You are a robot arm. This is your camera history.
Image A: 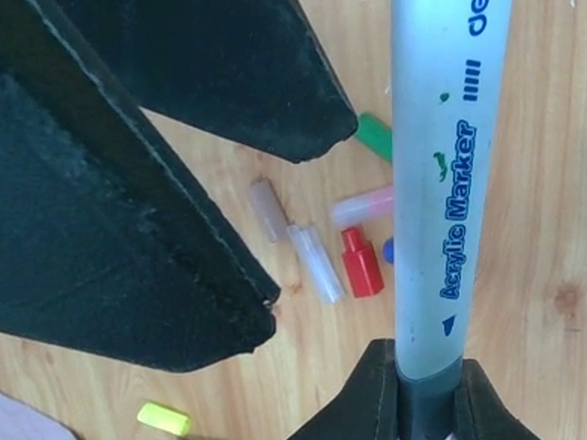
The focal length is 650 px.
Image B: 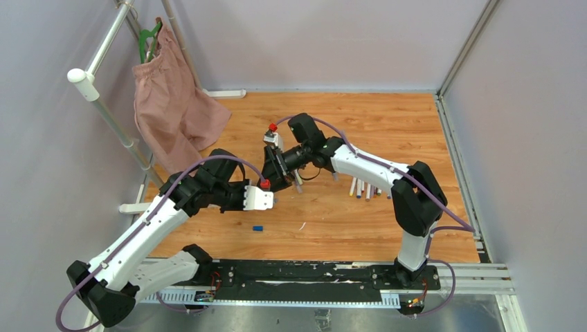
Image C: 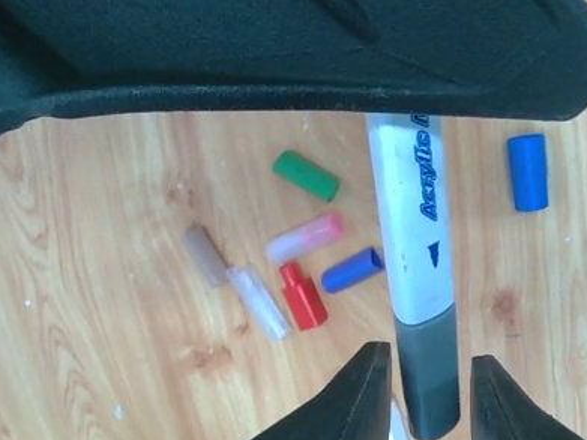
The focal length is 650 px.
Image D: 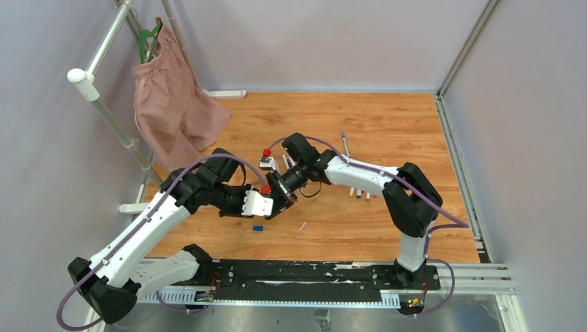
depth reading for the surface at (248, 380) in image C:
36.5 cm.
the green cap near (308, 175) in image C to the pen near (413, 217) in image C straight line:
20.1 cm.
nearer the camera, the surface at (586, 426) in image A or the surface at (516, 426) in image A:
The surface at (516, 426) in image A.
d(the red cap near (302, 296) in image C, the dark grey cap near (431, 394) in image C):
20.1 cm.
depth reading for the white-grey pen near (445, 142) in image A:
7.4 cm.
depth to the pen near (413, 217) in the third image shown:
11.0 cm.
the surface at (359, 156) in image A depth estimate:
31.2 cm.
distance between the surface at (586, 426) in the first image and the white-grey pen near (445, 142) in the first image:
26.9 cm.
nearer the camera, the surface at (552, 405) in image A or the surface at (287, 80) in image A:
The surface at (287, 80) in image A.
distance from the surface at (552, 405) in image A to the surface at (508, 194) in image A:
10.7 cm.
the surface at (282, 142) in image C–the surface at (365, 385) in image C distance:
21.6 cm.
